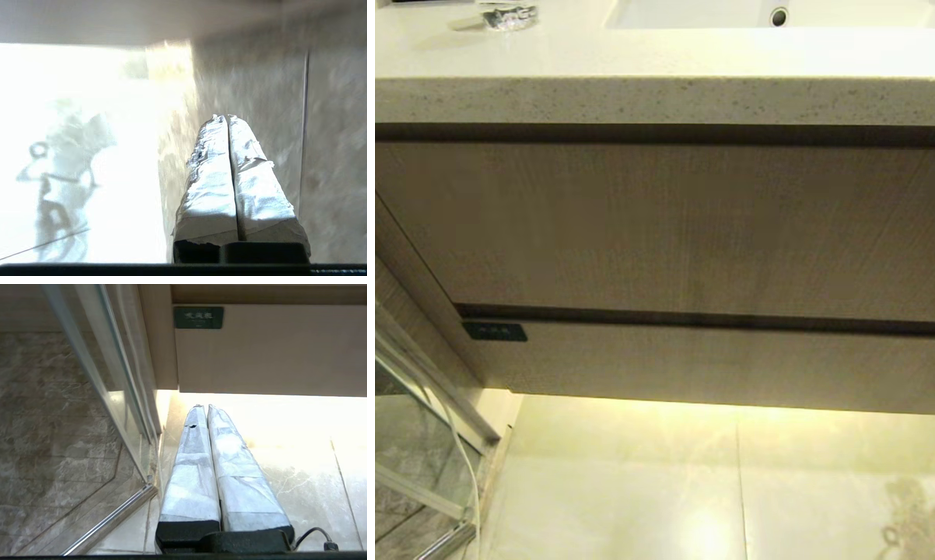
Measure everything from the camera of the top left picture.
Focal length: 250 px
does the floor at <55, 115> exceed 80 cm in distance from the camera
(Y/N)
N.

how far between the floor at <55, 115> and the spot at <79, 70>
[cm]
10.5

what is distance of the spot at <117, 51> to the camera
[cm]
57.3

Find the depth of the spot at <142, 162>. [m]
0.646

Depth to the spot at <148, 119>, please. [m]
0.633

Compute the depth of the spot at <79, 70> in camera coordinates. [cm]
53.4

